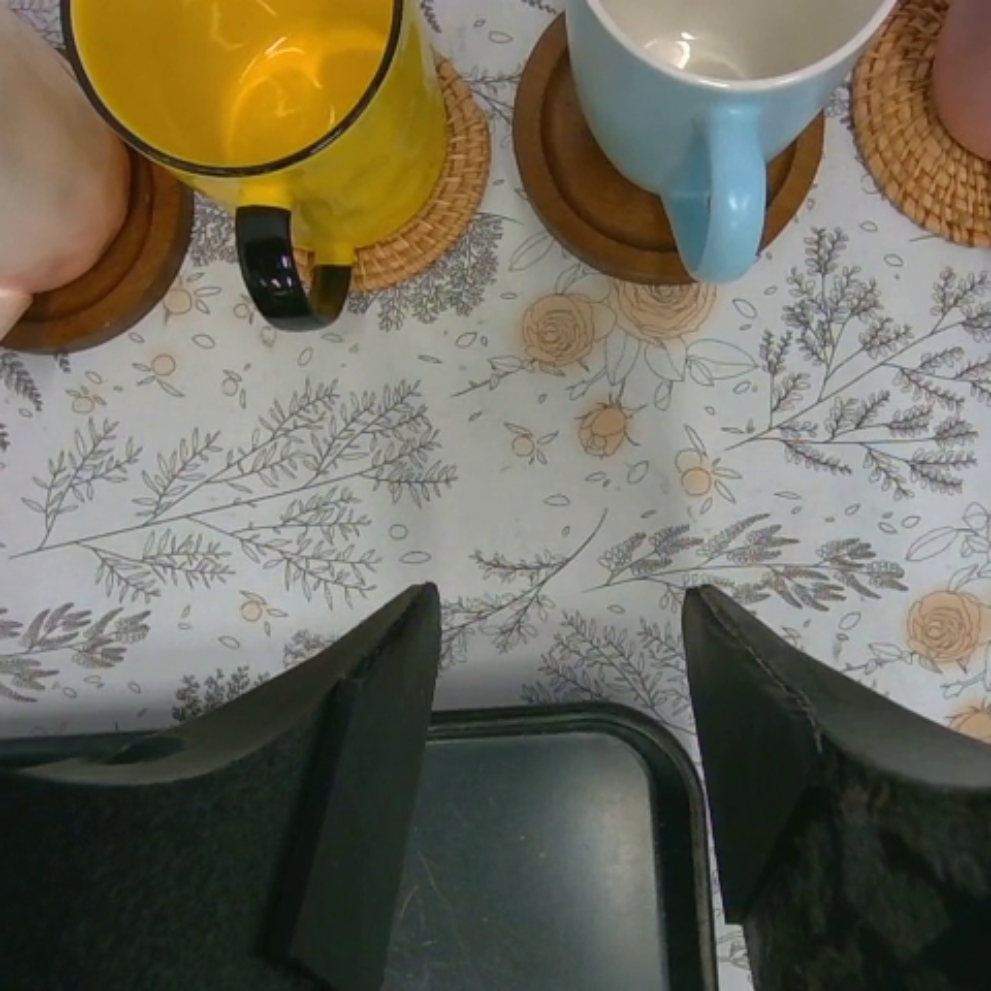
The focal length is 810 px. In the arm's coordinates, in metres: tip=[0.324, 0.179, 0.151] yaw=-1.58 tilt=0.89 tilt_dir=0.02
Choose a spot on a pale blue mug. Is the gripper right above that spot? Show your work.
Pale blue mug: pixel (696, 91)
Going straight down, the gripper lands at: (580, 564)
Gap right in the image ≈ 0.030 m
Gap up in the image ≈ 0.114 m
Image right, in the arm's axes = (cos(yaw), sin(yaw)) = (cos(-1.58), sin(-1.58)) = (-0.009, -1.000)
Image up, in the arm's axes = (-sin(yaw), cos(yaw)) = (1.000, -0.009)
Move = gap right × image right + gap up × image up = 0.030 × (-0.009, -1.000) + 0.114 × (1.000, -0.009) = (0.114, -0.031) m
Goal = tip + move = (0.324, 0.179) + (0.114, -0.031) = (0.438, 0.148) m
Distance to move = √(0.114² + (-0.031)²) = 0.118 m
Lined up (within 0.02 m)? 0.118 ≥ 0.02, so no
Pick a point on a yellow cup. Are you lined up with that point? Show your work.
Yellow cup: pixel (298, 112)
Going straight down, the gripper lands at: (580, 564)
Gap right in the image ≈ -0.096 m
Gap up in the image ≈ 0.158 m
Image right, in the arm's axes = (cos(yaw), sin(yaw)) = (cos(-1.58), sin(-1.58)) = (-0.009, -1.000)
Image up, in the arm's axes = (-sin(yaw), cos(yaw)) = (1.000, -0.009)
Move = gap right × image right + gap up × image up = -0.096 × (-0.009, -1.000) + 0.158 × (1.000, -0.009) = (0.159, 0.095) m
Goal = tip + move = (0.324, 0.179) + (0.159, 0.095) = (0.483, 0.274) m
Distance to move = √(0.159² + 0.095²) = 0.185 m
Lined up (within 0.02 m)? 0.185 ≥ 0.02, so no
